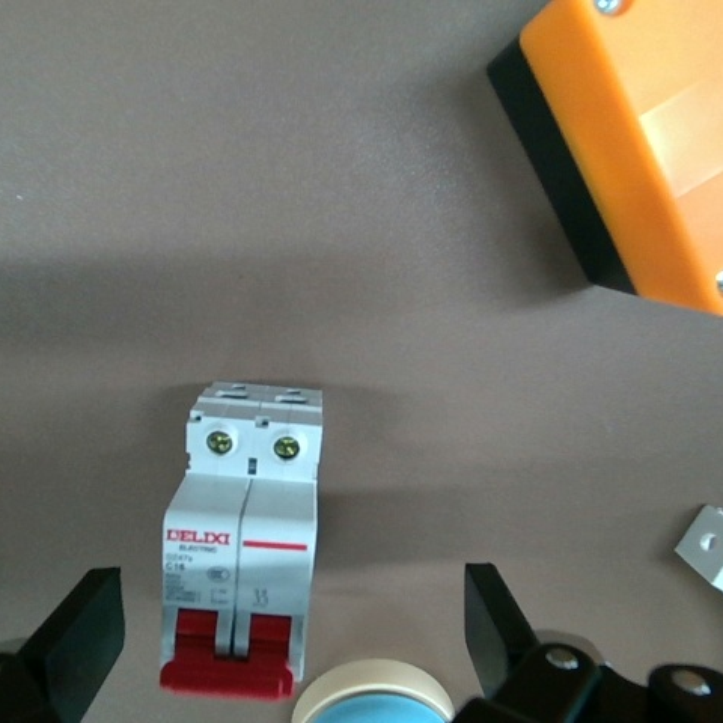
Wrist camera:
Q1. Looking at this frame, how far are the fingertips from the circuit breaker seen at (x=240, y=527) in centimeters? Answer in JSON.
A1. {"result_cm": 3.6}

